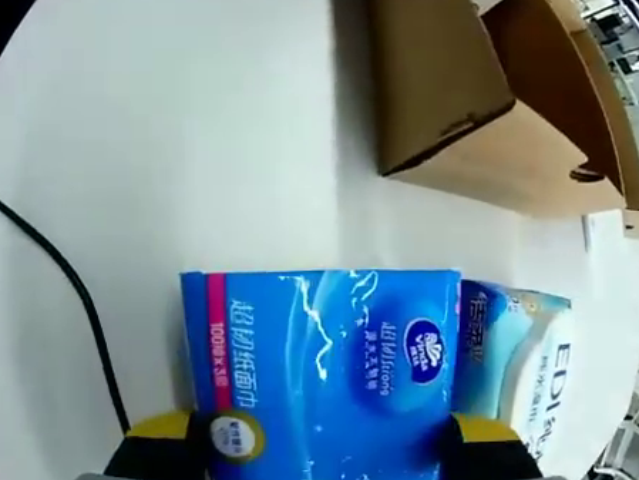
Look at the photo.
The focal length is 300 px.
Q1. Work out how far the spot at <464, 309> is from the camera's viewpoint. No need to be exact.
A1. 12 cm

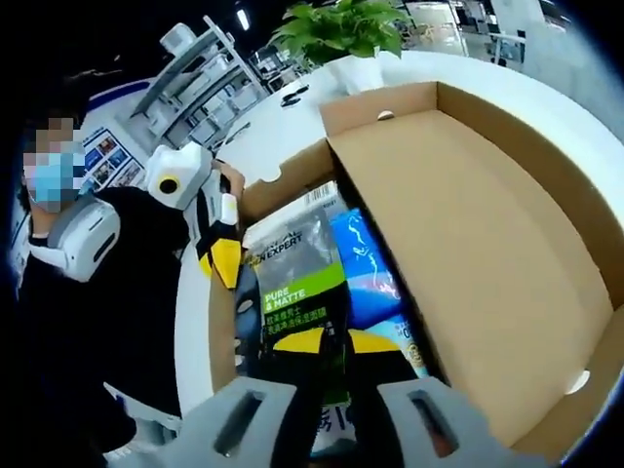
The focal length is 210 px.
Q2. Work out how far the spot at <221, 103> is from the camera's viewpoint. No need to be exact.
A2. 165 cm

